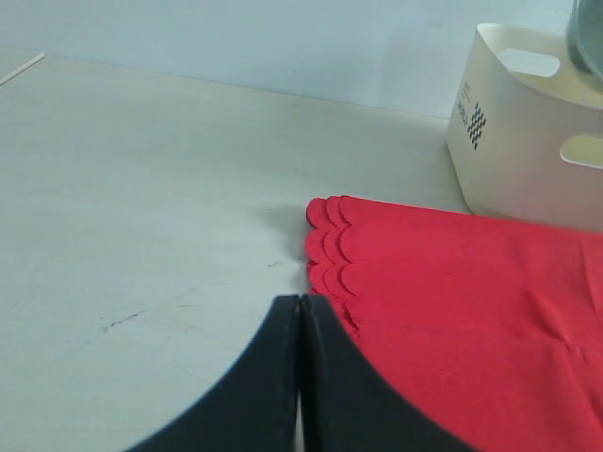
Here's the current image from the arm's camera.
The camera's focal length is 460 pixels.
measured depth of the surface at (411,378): 0.294 metres
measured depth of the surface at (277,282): 0.358 metres
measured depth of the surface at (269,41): 0.617 metres
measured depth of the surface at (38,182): 0.417 metres
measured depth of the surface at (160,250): 0.370 metres
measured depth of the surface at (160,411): 0.266 metres
